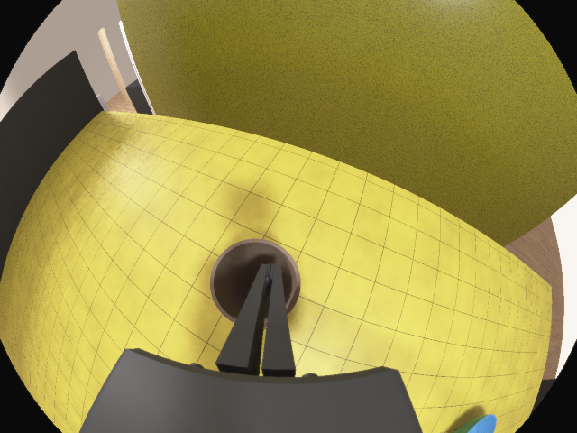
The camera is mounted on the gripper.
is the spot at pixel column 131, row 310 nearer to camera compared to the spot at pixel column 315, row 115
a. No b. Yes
b. Yes
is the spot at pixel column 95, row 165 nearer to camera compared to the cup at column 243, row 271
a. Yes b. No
b. No
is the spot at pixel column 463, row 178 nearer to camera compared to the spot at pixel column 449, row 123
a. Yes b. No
b. No
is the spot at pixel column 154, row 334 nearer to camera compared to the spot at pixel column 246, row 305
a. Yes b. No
b. No
